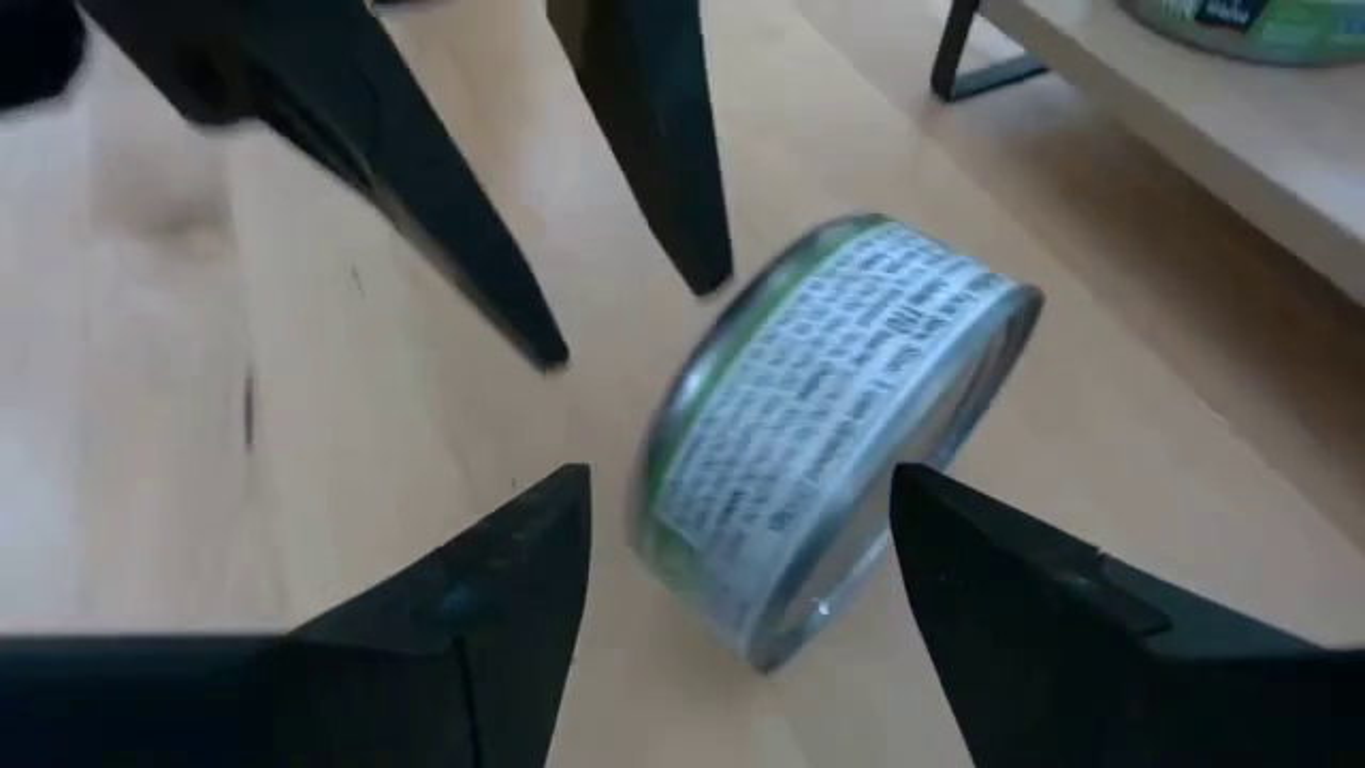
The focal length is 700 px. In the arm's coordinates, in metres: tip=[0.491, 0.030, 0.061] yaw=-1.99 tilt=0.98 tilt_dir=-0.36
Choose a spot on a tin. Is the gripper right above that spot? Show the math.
Tin: pixel (739, 500)
Where the gripper would land: (753, 517)
Error right in the image ≈ -0.003 m
Error up in the image ≈ 0.003 m
Image right, in the arm's axes = (cos(yaw), sin(yaw)) = (cos(-1.99), sin(-1.99)) = (-0.407, -0.913)
Image up, in the arm's axes = (-sin(yaw), cos(yaw)) = (0.913, -0.407)
Move = error right * image right + error up * image up = -0.003 * (-0.407, -0.913) + 0.003 * (0.913, -0.407) = (0.004, 0.002) m
New position = tip + move = (0.491, 0.030) + (0.004, 0.002) = (0.495, 0.032) m
Length of the move = sqrt(0.004^2 + 0.002^2) = 0.004 m
Lined up (within 0.02 m)? 0.004 < 0.02, so yes
